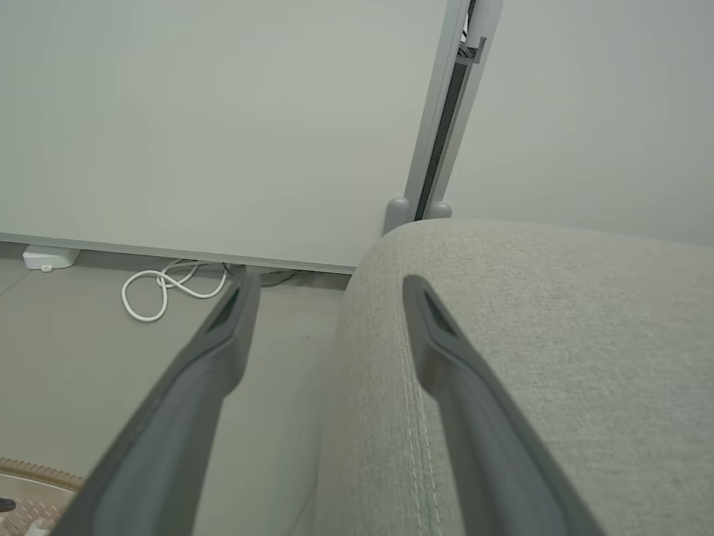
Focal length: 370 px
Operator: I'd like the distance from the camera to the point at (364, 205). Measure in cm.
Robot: Around 66.5cm
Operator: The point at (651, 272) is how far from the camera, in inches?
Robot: Around 11.6in
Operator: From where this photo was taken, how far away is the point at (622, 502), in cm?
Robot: Around 14.6cm
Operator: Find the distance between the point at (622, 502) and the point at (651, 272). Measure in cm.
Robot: Around 21.4cm
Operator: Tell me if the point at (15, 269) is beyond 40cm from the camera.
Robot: Yep
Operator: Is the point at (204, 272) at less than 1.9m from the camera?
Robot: Yep
